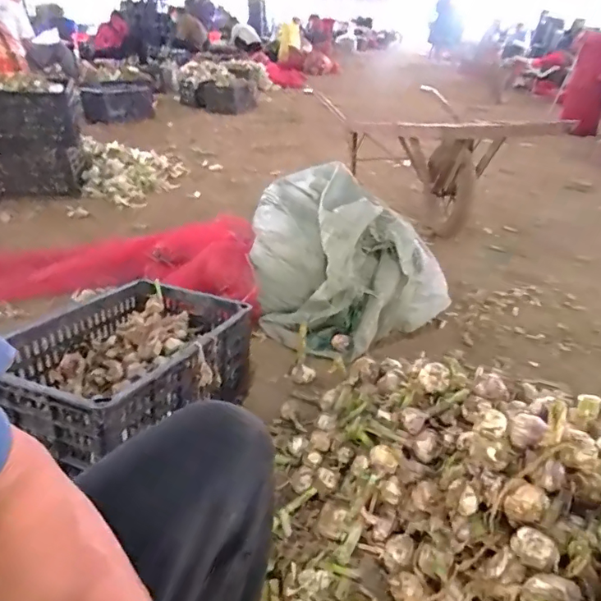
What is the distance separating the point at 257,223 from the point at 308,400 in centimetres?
62.6

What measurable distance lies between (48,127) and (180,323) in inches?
69.93

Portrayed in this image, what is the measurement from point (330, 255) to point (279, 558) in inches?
28.39

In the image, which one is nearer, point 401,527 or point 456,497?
point 456,497

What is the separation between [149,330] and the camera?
3.409 feet

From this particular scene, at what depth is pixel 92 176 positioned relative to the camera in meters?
2.639

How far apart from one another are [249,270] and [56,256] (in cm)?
79.4

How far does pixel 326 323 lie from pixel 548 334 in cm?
70.1

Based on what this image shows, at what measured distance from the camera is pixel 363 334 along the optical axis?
128.2cm

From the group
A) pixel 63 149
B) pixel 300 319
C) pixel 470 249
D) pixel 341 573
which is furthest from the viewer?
pixel 63 149

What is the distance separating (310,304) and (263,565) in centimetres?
88.4

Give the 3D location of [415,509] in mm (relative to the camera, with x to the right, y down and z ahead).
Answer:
(194, 350, 775)

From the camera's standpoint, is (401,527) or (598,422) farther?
(598,422)

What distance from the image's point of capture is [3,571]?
1.033 ft

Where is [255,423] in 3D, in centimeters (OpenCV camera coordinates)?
(-4.6, 12.8, 49.2)

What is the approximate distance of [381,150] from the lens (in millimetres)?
2379

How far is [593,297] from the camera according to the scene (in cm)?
163.1

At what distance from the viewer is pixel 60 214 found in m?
2.356

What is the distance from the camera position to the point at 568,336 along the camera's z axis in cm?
138.6

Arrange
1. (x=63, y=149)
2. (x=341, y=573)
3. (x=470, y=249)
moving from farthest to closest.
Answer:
(x=63, y=149) > (x=470, y=249) > (x=341, y=573)

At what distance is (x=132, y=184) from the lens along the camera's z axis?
8.712 ft

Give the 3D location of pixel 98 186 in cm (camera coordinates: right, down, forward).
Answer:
(-107.9, -60.8, 260.3)

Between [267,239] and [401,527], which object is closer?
[401,527]
